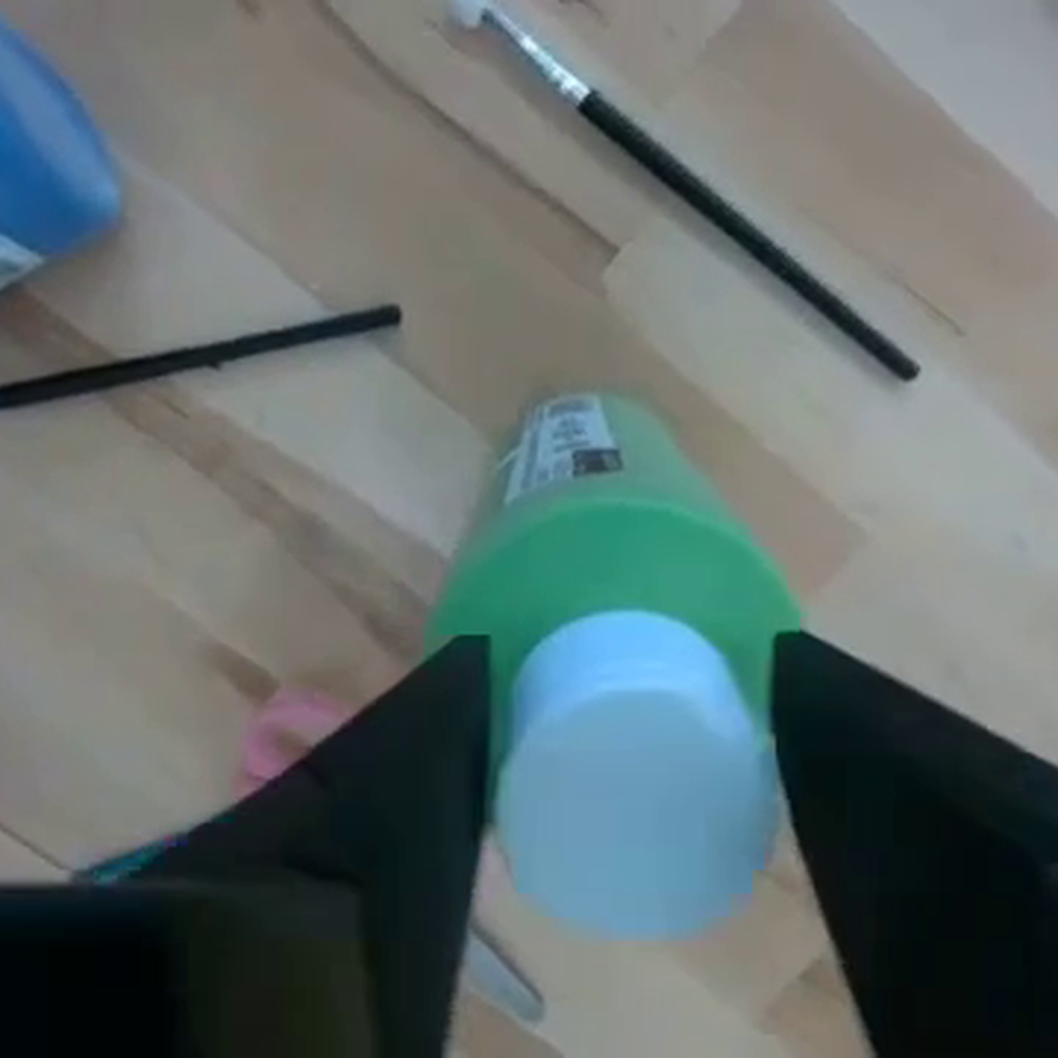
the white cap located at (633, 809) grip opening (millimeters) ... 26
